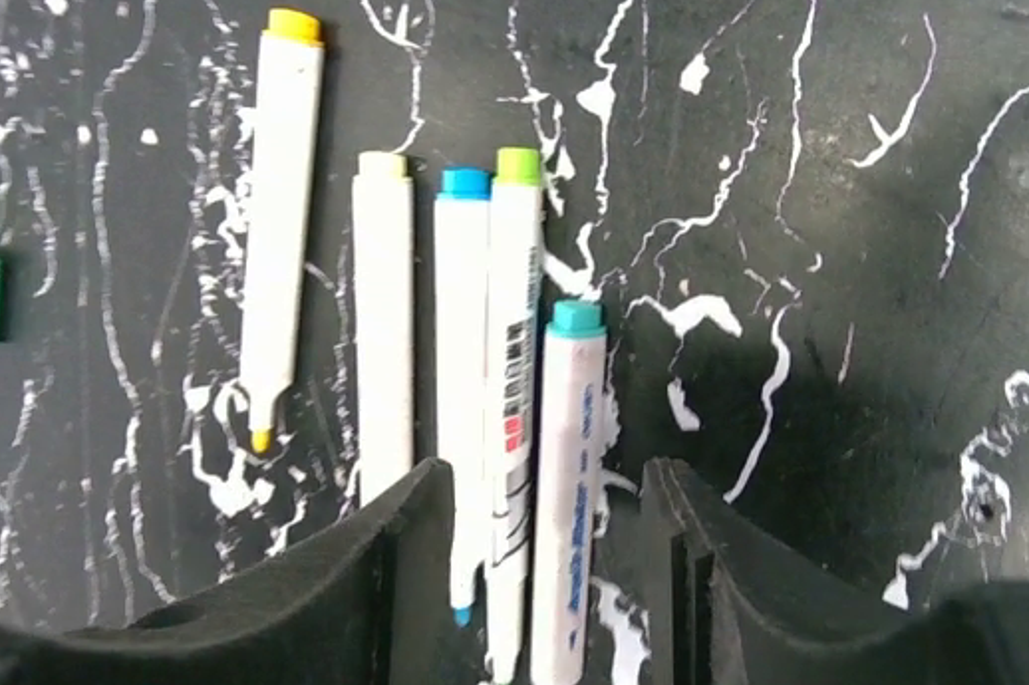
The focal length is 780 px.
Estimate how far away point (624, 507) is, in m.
0.180
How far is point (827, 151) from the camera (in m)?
0.148
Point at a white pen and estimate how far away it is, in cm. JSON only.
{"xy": [573, 382], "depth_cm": 17.0}
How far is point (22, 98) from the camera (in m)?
0.231
